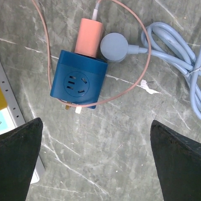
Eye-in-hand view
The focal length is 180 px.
Question: How far left/right must the TCP travel to sit in line with the blue socket seen at (78, 84)?
Answer: Left by 25 mm

Question: Is the blue socket seen at (78, 84) beyond where the jaws end up after a 50 mm advance along their pointing direction? Reply YES or NO.
Answer: YES

